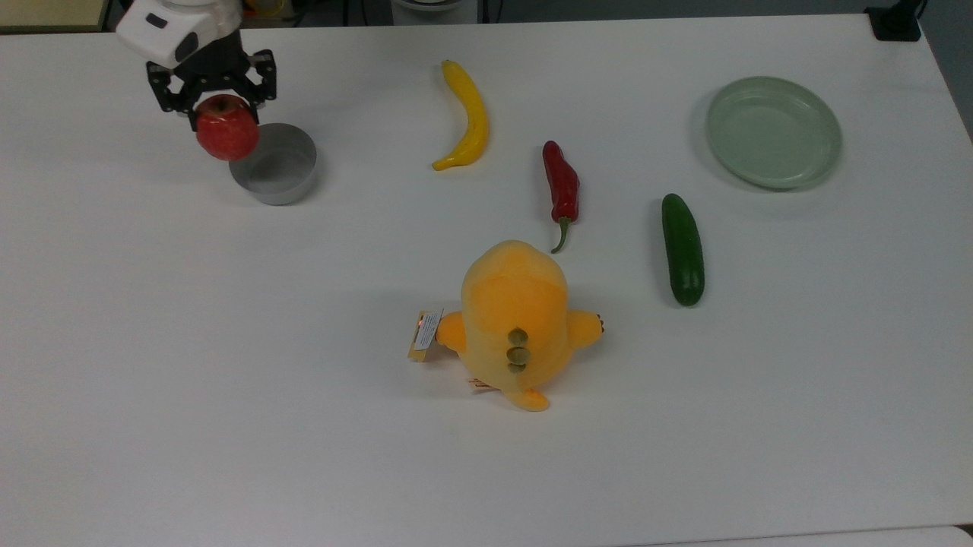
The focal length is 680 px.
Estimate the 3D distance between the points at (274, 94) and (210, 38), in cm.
15.1
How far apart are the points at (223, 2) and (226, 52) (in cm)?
6.9
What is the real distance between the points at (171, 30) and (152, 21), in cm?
2.1
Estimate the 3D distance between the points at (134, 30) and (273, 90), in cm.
19.5
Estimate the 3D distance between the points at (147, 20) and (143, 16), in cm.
0.6
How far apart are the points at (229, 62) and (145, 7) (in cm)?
10.3
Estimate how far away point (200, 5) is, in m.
0.663
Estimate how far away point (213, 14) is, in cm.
67.9
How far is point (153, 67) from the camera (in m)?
0.766
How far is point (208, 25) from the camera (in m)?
0.680
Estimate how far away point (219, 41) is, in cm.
72.1
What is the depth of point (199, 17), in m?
0.668
